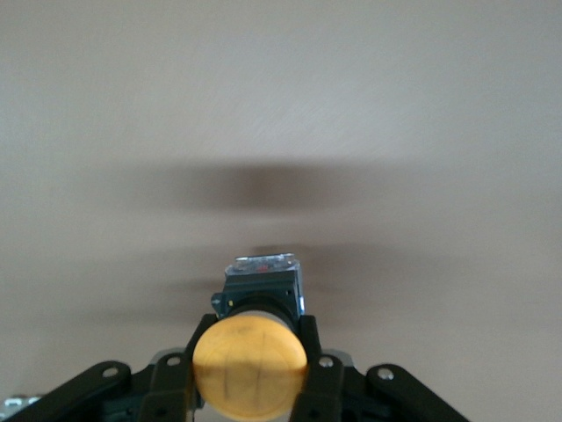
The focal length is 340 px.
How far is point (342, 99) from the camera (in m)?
0.199
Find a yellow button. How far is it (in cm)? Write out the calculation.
Location: (248, 358)
Edges: (193, 368), (306, 368)
Apparent size = 306 − 193 = 113 px
Actual size ≈ 3.7 cm
Depth = focal length × actual size / apparent size = 340 × 3.7 / 113 = 11.1 cm
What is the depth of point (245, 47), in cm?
19.5
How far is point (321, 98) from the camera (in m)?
0.199
